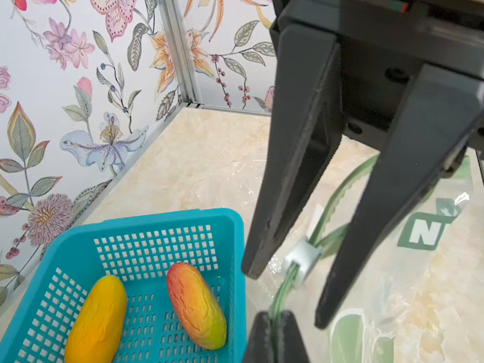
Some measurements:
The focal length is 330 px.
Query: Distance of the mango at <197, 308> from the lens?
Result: roughly 42.0 cm
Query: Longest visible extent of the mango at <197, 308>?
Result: roughly 11.7 cm
